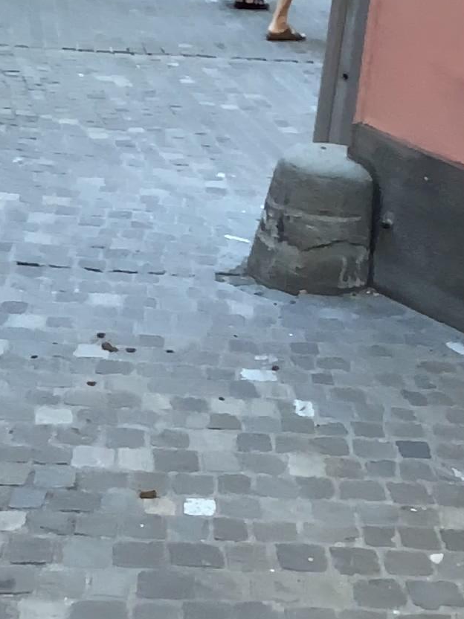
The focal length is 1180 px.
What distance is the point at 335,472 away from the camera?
8.68 ft

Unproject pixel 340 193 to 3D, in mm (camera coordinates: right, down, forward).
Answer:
(341, -361, 3704)

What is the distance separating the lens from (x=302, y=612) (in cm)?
214

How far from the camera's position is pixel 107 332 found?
328 cm

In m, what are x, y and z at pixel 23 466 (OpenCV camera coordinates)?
(-0.45, 0.34, 2.54)

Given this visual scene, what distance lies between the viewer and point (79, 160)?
4.78 m

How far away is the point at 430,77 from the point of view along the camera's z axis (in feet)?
11.3

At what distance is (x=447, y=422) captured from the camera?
116 inches

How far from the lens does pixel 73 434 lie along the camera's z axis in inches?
106

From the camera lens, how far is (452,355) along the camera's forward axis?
334cm

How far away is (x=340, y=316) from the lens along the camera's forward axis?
3.56 m
